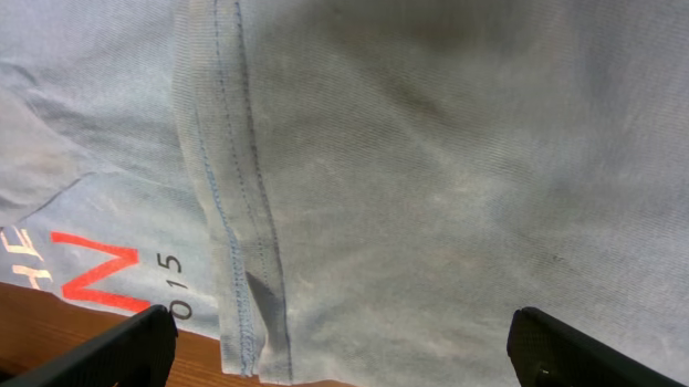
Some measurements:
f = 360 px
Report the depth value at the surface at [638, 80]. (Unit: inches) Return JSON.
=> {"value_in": 4.1}
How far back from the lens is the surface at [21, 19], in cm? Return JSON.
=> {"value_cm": 14.4}
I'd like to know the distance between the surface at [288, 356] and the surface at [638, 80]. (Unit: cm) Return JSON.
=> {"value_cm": 19.6}
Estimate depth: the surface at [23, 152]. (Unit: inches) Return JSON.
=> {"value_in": 7.0}
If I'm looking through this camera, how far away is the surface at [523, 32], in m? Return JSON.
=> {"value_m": 0.107}
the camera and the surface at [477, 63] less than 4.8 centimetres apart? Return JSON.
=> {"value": false}
